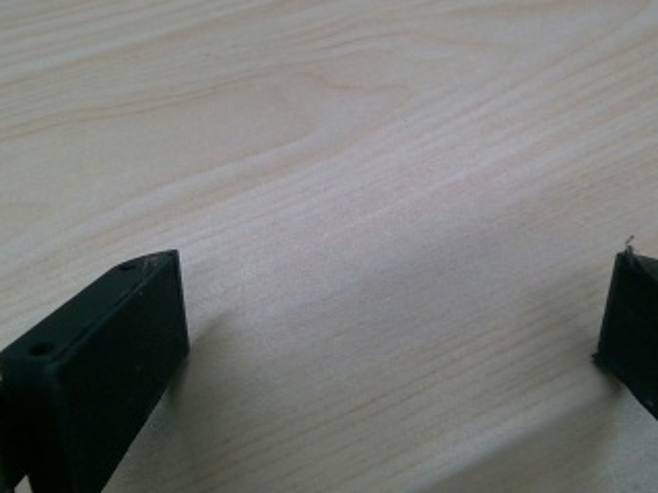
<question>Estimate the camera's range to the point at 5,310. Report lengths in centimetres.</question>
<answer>11.2 cm</answer>
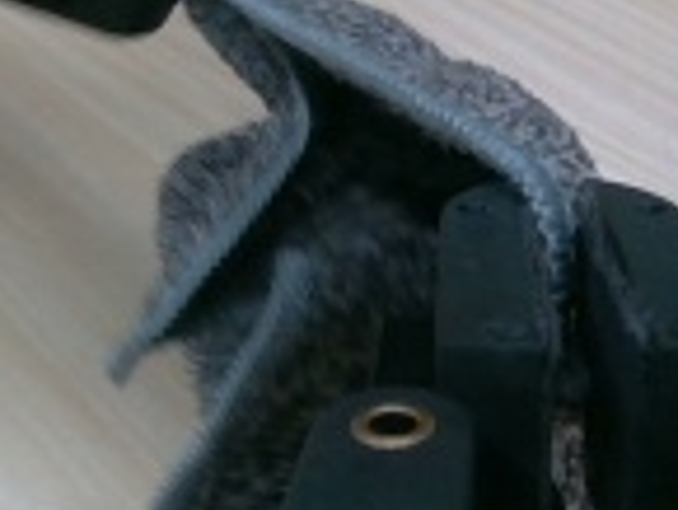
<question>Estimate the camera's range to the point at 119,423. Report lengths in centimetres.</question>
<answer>23.9 cm</answer>
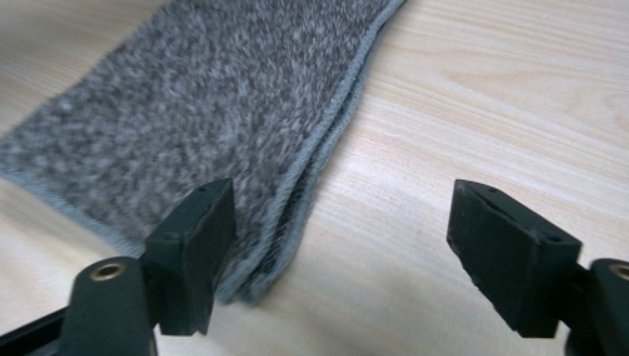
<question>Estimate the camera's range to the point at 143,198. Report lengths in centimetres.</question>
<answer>12.5 cm</answer>
